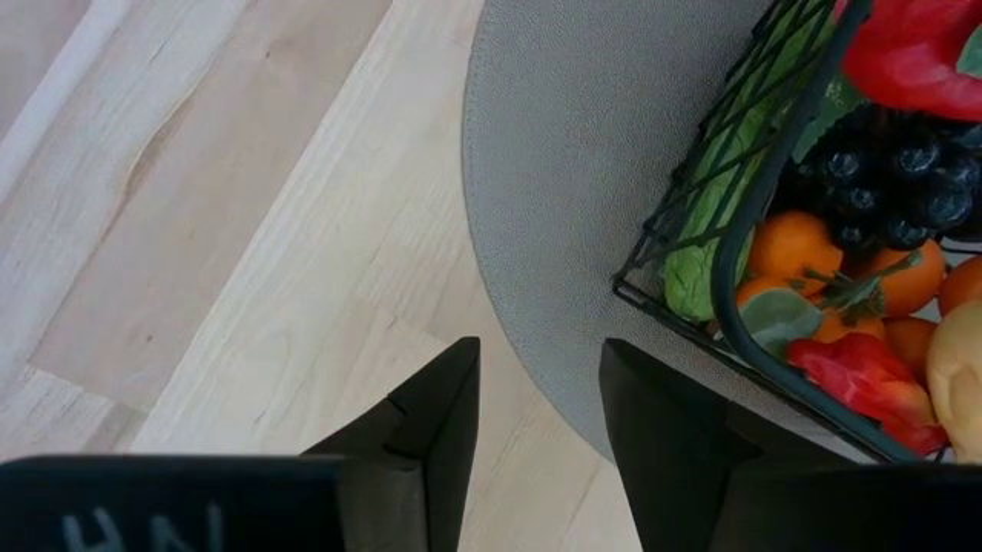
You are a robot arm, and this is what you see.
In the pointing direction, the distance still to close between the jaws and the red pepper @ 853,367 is 5.5 centimeters.
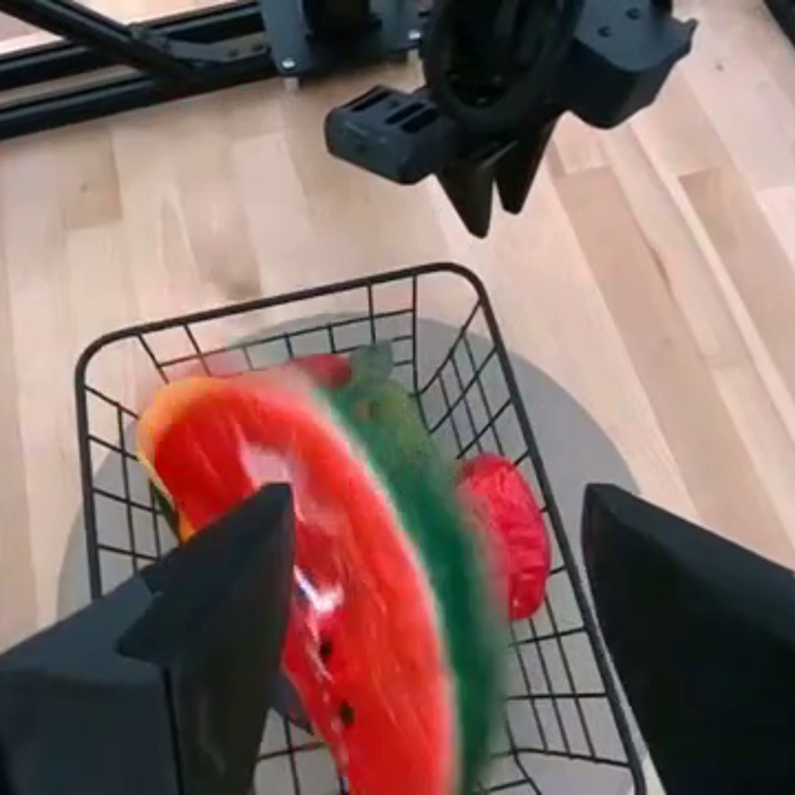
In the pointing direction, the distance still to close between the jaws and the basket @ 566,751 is 21.7 centimeters.
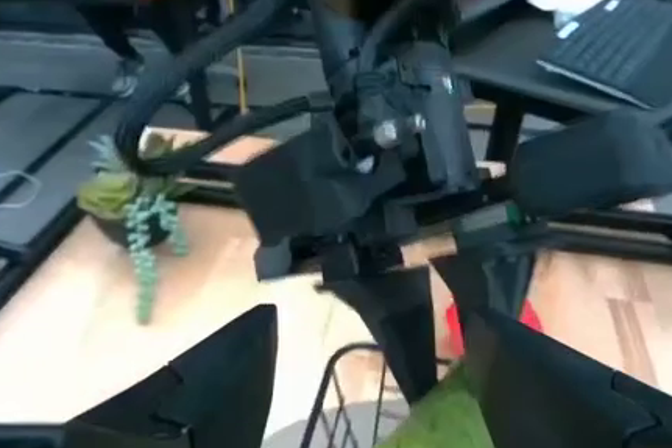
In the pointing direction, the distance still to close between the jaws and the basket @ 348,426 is 24.8 centimeters.
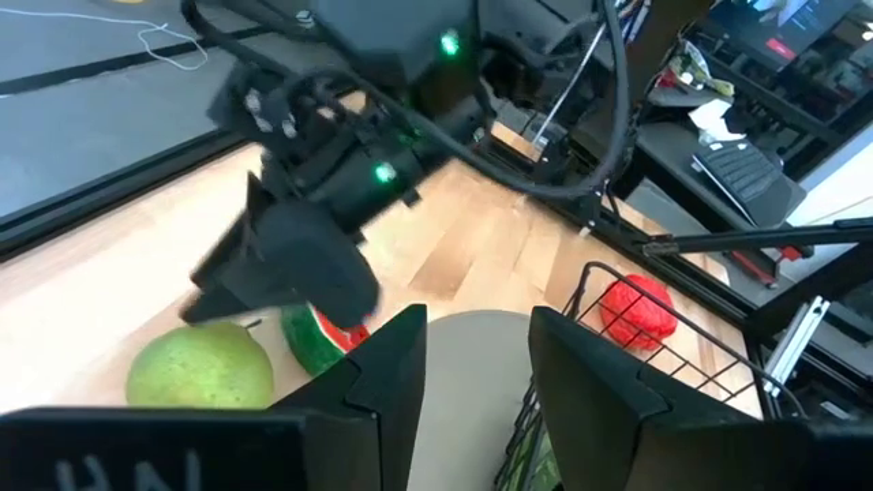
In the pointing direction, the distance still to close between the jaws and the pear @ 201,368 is 11.6 centimeters.
